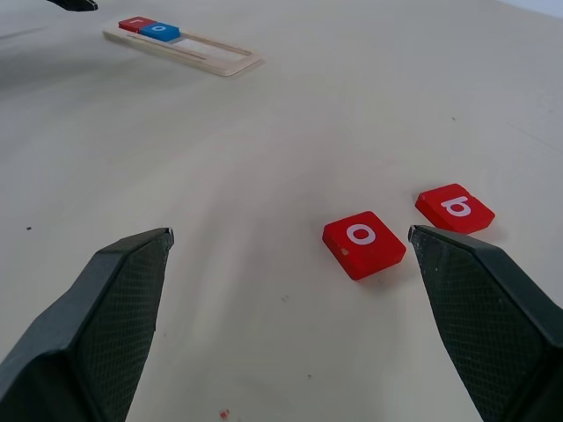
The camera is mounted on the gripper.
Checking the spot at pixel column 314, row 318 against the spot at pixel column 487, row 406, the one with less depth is the spot at pixel column 487, row 406.
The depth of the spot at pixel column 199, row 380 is 130 millimeters.
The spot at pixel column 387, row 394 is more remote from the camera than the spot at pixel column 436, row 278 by 36 millimeters.
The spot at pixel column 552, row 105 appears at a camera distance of 310 millimeters.
